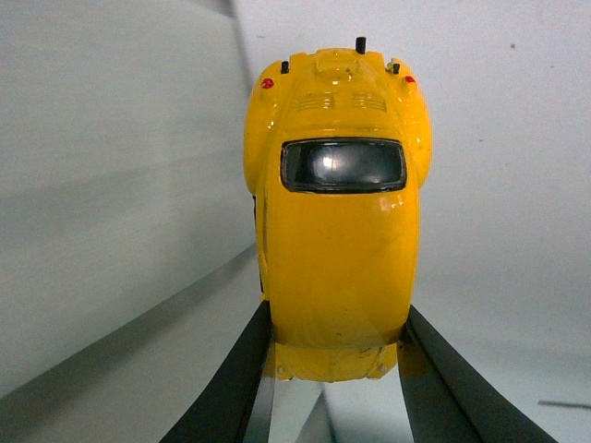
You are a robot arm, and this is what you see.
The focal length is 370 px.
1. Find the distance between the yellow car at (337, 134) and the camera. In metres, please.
I'd say 0.078 m.
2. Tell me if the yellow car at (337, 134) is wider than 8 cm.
No.
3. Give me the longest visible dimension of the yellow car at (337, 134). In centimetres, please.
close to 8.2 cm
